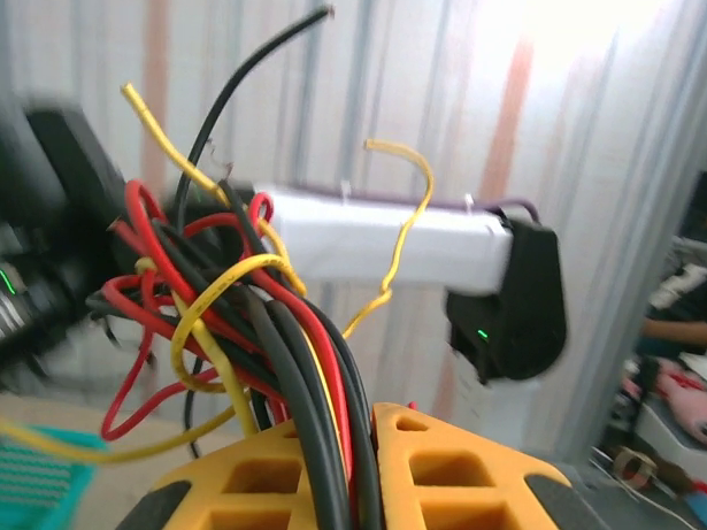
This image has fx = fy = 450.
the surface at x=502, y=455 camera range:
3 inches
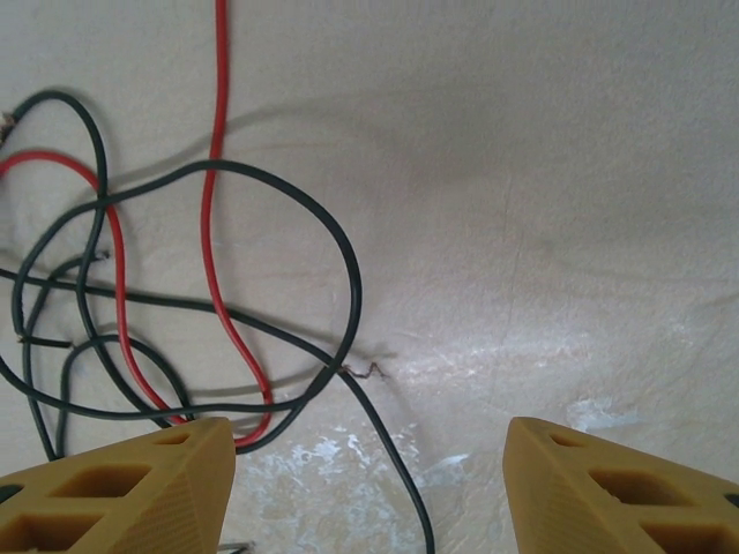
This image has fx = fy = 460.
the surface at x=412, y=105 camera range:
5 inches
